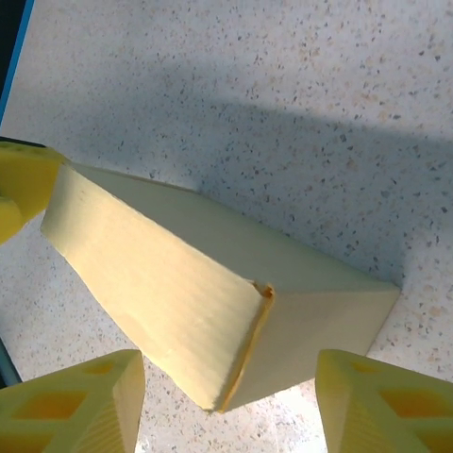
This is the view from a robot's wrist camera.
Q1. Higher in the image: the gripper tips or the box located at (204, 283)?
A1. the box located at (204, 283)

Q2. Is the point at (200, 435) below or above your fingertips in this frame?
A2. below

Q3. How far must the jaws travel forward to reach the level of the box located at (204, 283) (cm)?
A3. 2.6

